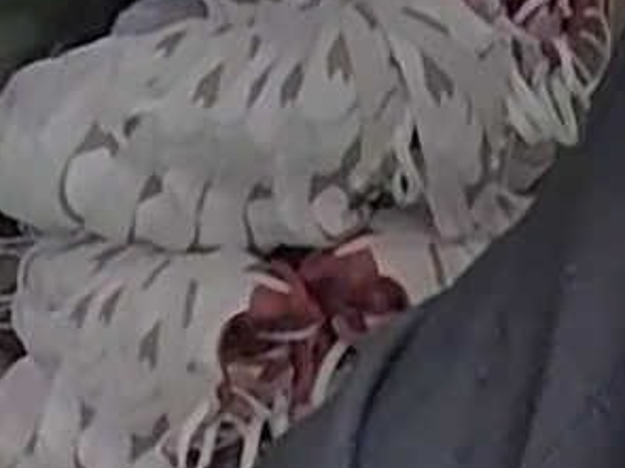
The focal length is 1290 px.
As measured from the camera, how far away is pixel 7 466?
983mm

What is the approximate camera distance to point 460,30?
2.488ft

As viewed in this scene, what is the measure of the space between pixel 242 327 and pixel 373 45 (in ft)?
0.625

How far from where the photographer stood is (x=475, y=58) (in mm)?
764

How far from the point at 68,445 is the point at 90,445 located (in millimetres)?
42

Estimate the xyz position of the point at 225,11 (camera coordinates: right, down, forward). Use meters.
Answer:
(-0.055, -0.141, 0.826)

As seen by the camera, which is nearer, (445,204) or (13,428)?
(445,204)

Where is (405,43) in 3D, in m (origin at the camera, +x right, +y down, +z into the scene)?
(0.053, -0.109, 0.752)

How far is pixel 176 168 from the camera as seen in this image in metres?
0.798

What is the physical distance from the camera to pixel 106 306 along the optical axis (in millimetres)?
825

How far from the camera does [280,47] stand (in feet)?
2.549

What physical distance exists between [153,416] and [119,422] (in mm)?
25

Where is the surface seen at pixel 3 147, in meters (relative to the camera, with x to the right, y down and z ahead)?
(-0.196, -0.055, 0.815)

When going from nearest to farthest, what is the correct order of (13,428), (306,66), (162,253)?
(306,66), (162,253), (13,428)

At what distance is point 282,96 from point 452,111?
10.0 cm

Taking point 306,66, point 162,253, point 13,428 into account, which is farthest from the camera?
point 13,428

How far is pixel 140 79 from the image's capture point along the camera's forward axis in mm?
764

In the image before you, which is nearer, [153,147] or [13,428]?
[153,147]

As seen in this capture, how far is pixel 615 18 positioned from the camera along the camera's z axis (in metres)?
0.874

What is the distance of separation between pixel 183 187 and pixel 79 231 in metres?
0.093

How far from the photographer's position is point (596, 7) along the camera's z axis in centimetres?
85.9

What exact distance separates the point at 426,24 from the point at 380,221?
0.127 m
